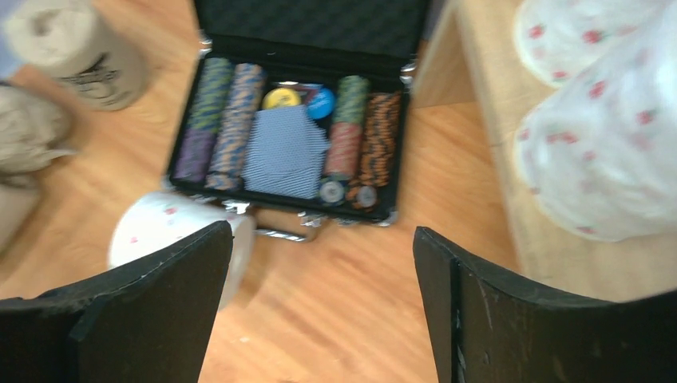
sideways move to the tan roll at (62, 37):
left by 0.307 m
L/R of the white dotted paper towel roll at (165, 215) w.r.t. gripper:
left
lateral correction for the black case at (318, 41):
left
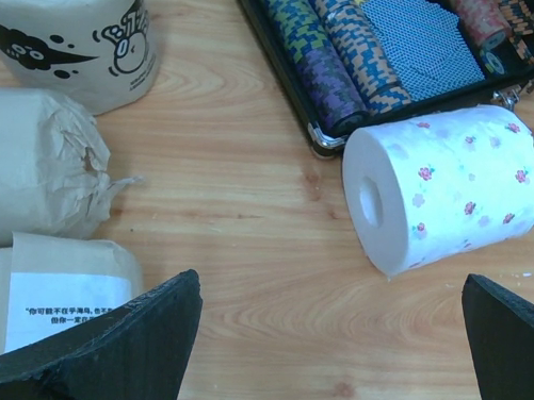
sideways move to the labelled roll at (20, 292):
left by 0.151 m
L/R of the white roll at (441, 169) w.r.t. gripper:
right
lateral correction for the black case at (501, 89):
right
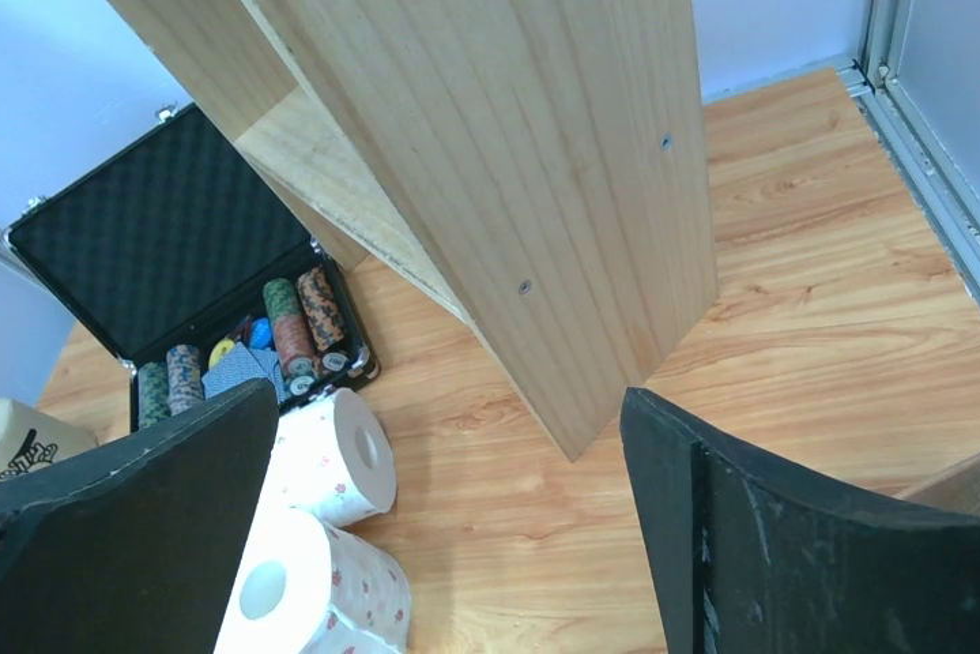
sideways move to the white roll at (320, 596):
left by 0.092 m
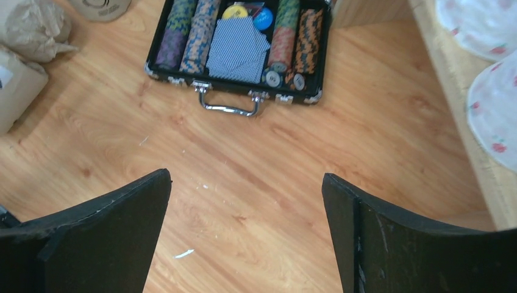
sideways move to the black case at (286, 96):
right by 0.054 m
